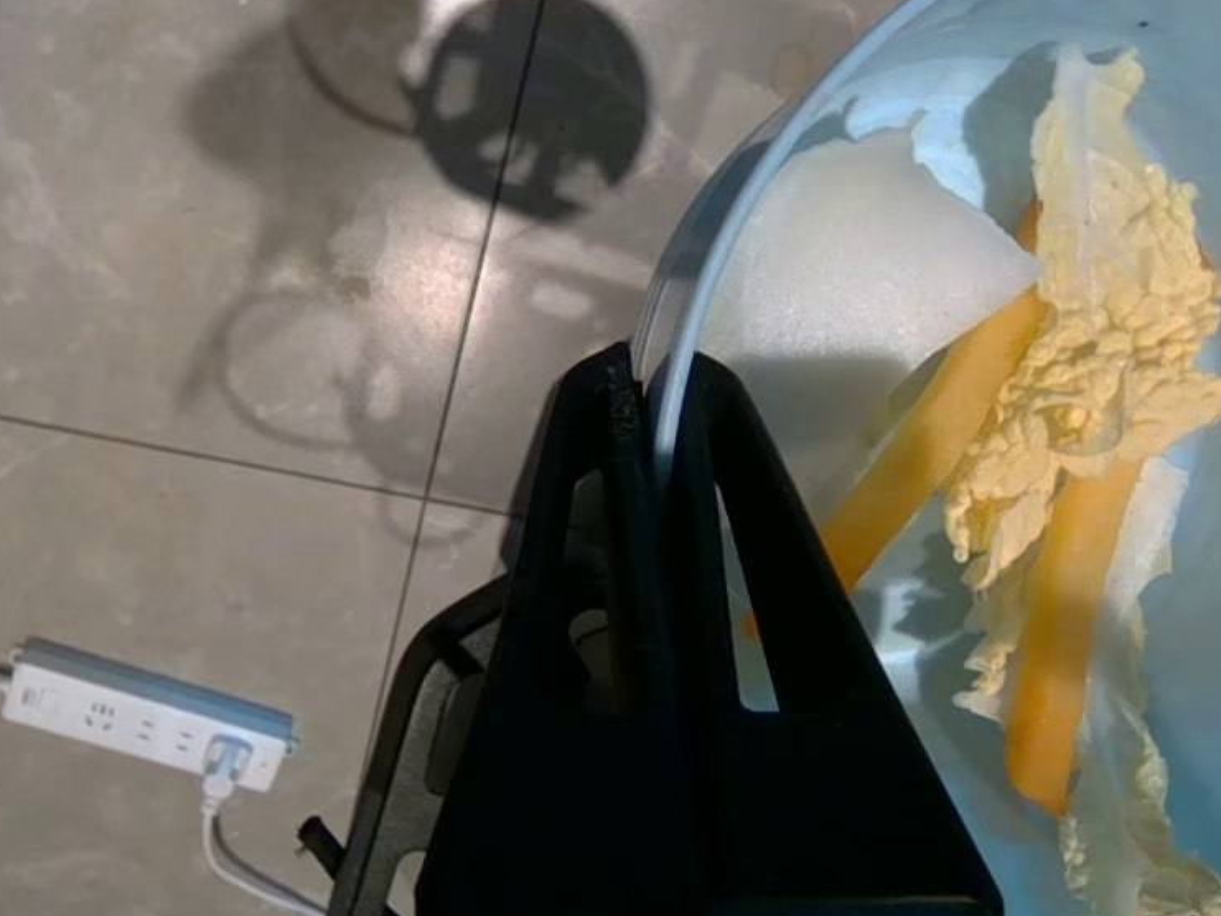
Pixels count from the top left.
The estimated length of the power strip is 21.8 cm.
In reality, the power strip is 6.5 cm wide.
